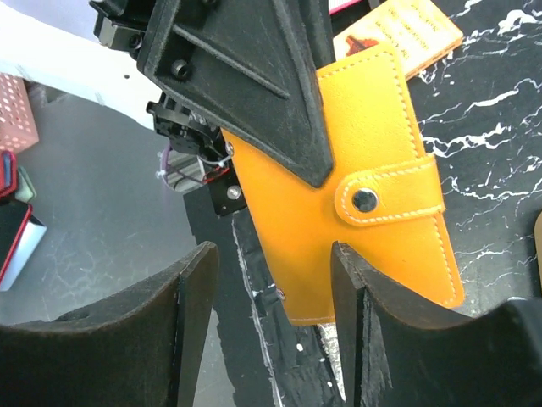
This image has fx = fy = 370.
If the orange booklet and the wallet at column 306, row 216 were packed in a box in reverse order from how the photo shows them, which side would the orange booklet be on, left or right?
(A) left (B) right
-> (A) left
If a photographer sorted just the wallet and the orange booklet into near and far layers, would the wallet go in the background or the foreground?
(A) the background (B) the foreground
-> (B) the foreground
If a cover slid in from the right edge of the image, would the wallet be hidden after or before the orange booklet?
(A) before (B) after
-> (B) after
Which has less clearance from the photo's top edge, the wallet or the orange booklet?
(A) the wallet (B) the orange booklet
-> (B) the orange booklet
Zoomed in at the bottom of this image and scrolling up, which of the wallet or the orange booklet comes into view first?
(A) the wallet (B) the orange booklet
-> (A) the wallet
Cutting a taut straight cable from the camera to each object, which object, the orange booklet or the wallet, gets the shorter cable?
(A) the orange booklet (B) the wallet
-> (B) the wallet
